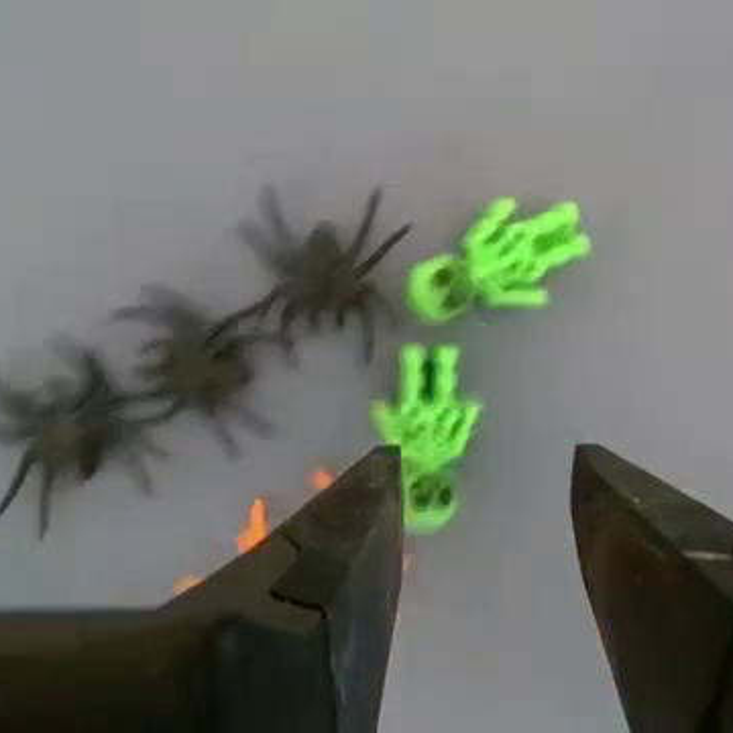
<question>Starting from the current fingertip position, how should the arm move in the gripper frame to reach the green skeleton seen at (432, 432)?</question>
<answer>1.0 cm to the left, then 0.0 cm up, then 1.6 cm forward.</answer>
